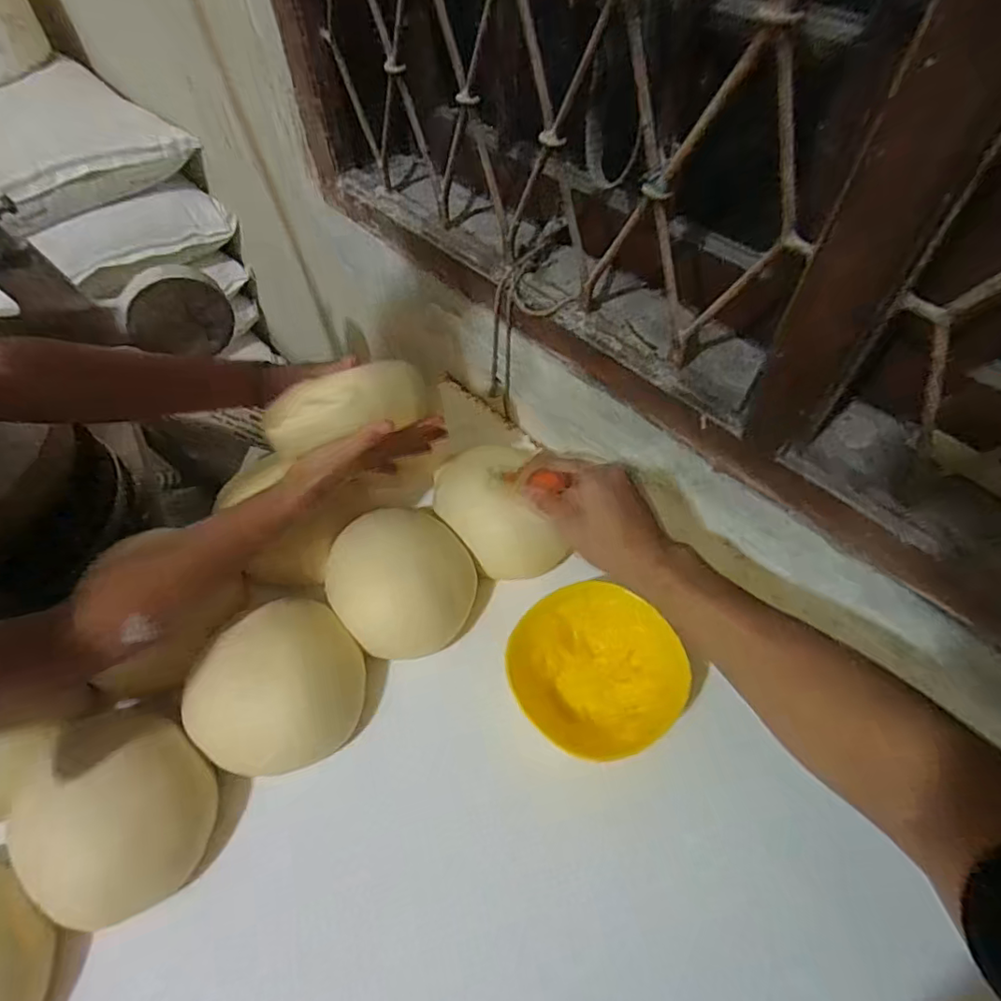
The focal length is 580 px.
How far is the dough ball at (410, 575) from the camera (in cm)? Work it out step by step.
Edges: (324, 583), (479, 583)
Physical size ≈ 15.9 cm
Size in pixels = 479 − 324 = 155 px
Depth = focal length × physical size ÷ size in pixels = 580 × 15.9 ÷ 155 = 59.5 cm
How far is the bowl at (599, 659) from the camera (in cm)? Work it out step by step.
Edges: (533, 605), (664, 735)
Physical size ≈ 17.8 cm
Size in pixels = √((664 − 533)² + (735 − 605)²) = 185 px
Depth = focal length × physical size ÷ size in pixels = 580 × 17.8 ÷ 185 = 55.8 cm
